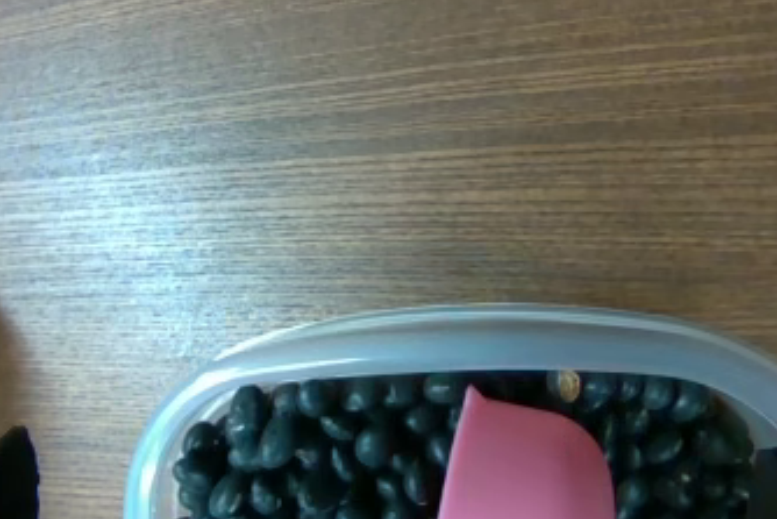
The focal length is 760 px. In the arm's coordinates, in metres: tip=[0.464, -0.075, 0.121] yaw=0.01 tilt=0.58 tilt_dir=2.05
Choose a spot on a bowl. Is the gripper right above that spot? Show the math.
Bowl: pixel (508, 336)
Spot straight below the gripper: (500, 392)
Gap right in the picture ≈ 0.004 m
Gap up in the picture ≈ 0.012 m
Picture right, in the arm's axes = (cos(yaw), sin(yaw)) = (cos(0.01), sin(0.01)) = (1.000, 0.010)
Picture up, in the arm's axes = (-sin(yaw), cos(yaw)) = (-0.010, 1.000)
Move = gap right × picture right + gap up × picture up = 0.004 × (1.000, 0.010) + 0.012 × (-0.010, 1.000) = (0.004, 0.012) m
Target = tip + move = (0.464, -0.075) + (0.004, 0.012) = (0.468, -0.063) m
Length of the move = √(0.004² + 0.012²) = 0.013 m
Lined up (within 0.02 m)? 0.013 < 0.02, so yes
